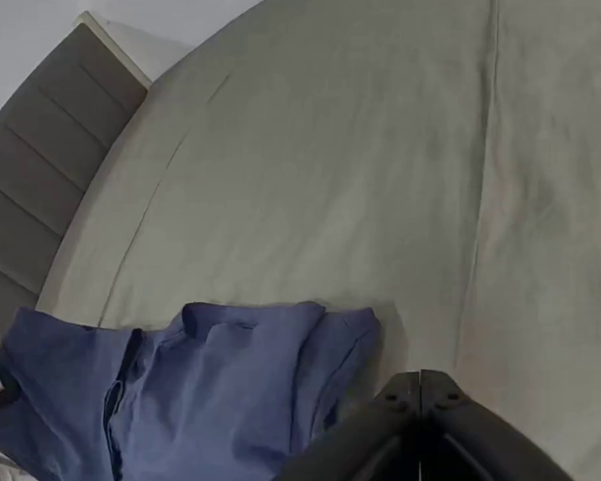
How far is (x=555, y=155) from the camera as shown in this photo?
193mm

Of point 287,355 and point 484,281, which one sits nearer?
point 484,281

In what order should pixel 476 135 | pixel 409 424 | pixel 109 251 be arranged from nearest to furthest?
pixel 409 424
pixel 476 135
pixel 109 251

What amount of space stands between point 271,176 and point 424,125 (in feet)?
0.530

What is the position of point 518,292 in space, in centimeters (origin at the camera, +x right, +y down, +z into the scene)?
(11.4, 2.9, 17.2)

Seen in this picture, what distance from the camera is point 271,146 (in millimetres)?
406

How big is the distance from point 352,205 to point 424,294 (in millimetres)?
100

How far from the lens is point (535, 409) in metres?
0.139

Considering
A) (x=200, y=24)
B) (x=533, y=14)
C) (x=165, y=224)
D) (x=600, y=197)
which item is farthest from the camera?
(x=200, y=24)

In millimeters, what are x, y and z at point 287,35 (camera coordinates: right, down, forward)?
(-42, -362, 609)

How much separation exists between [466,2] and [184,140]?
470 mm

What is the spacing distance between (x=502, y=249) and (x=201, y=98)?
2.109 ft

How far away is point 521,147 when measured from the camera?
0.696 feet

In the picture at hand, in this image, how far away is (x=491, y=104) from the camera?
246 millimetres

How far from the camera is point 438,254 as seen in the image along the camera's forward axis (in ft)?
0.705

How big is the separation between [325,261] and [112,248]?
0.442m

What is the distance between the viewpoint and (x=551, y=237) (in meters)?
0.173

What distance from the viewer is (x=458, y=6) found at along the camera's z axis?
35.2 cm

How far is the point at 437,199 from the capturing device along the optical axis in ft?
0.772

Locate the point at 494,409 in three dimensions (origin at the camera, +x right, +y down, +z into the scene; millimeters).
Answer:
(89, 85, 152)

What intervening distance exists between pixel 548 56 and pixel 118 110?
1.229 m

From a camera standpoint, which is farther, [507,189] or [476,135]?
[476,135]
